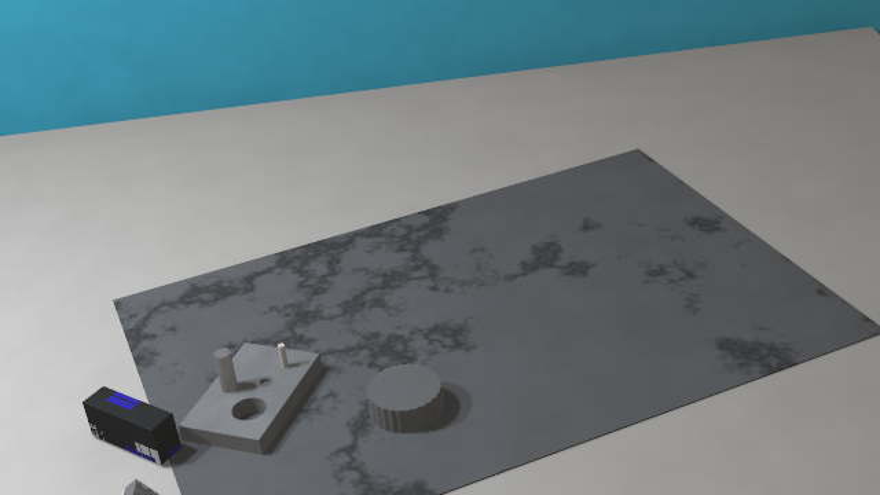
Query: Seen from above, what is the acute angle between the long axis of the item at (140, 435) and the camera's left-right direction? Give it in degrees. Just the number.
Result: 33
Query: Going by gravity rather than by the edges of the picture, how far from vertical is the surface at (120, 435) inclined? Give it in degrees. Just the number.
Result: 0
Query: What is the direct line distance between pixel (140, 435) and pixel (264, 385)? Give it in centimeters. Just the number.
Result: 10.6
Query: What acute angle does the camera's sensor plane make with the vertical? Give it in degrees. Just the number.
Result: 31
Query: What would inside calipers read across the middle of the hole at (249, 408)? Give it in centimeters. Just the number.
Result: 2.8
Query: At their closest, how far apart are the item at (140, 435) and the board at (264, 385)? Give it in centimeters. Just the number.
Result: 0.7
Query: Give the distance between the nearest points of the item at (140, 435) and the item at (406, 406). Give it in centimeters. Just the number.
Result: 14.6
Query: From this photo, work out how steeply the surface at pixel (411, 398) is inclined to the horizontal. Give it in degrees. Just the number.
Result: 0
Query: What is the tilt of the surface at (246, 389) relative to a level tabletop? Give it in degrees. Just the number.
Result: 0
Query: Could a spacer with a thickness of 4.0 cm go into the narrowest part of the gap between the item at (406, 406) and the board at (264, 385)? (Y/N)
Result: Y
